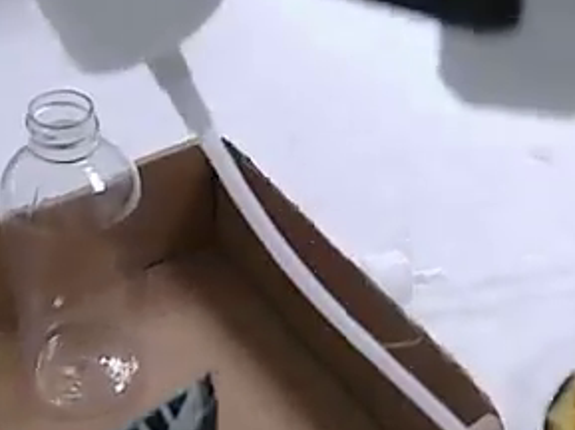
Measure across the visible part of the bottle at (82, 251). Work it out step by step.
True size ≈ 4.4 cm
Edge pixels: (4, 251), (126, 251)
Size in pixels = 126 - 4 = 122 px
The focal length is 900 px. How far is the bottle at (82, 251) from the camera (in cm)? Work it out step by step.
Distance from the camera = focal length * true size / size in pixels = 900 * 4.4 / 122 = 32.5 cm
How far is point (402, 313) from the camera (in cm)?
33.4
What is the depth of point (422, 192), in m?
0.484
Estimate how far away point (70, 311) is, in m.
0.346
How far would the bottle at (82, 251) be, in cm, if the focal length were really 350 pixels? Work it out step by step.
Distance from the camera = focal length * true size / size in pixels = 350 * 4.4 / 122 = 12.6 cm
